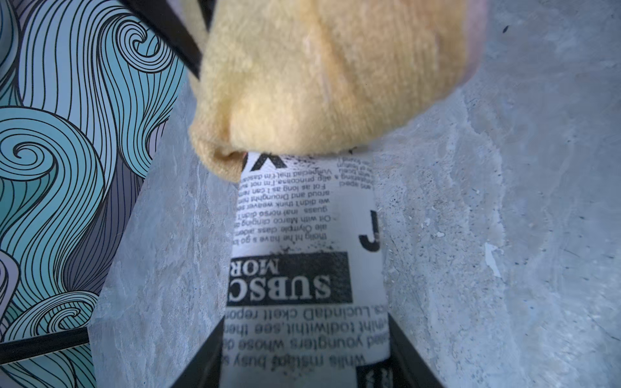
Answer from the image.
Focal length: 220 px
> Give the depth of the yellow cloth at (319, 73) relative to the camera.
[A] 3.7 centimetres [B] 5.7 centimetres [C] 8.8 centimetres
[B] 5.7 centimetres
> For a straight-on approach to the yellow cloth at (319, 73), what lateral and vertical repositioning does the gripper need first?
[A] right by 0.3 centimetres and up by 9.0 centimetres [B] right by 0.3 centimetres and down by 9.0 centimetres
[A] right by 0.3 centimetres and up by 9.0 centimetres
